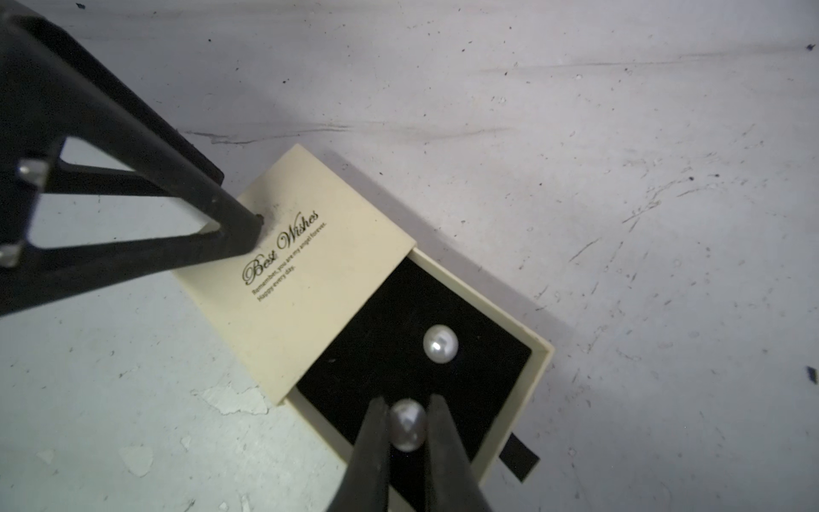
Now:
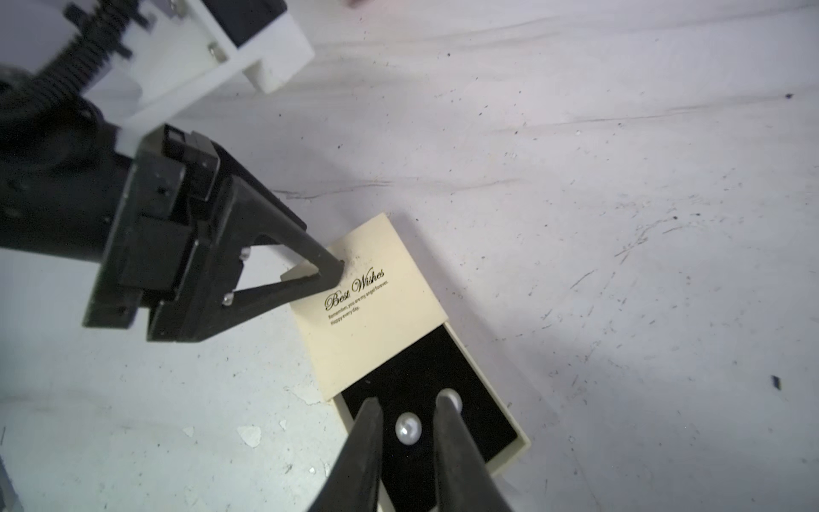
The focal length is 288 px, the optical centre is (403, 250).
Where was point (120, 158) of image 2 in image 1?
out of view
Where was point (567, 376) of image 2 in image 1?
[566, 370]
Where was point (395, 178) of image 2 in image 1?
[354, 121]
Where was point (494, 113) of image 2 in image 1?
[479, 50]
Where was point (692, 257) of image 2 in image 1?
[712, 224]
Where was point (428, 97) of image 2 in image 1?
[400, 27]
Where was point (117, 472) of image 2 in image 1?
out of view
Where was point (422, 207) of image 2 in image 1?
[387, 158]
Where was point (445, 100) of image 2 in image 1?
[420, 32]
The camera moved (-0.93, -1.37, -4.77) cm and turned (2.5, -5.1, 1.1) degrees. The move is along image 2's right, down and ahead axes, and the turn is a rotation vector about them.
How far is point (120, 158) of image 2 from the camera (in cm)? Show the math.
Same point in image 1: out of view, so can't triangulate
Estimated depth ≈ 11.1 cm
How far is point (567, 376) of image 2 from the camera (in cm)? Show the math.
Same point in image 1: (566, 370)
Lens distortion: small, but non-square pixels can throw off triangulation
Estimated depth ≈ 17.3 cm
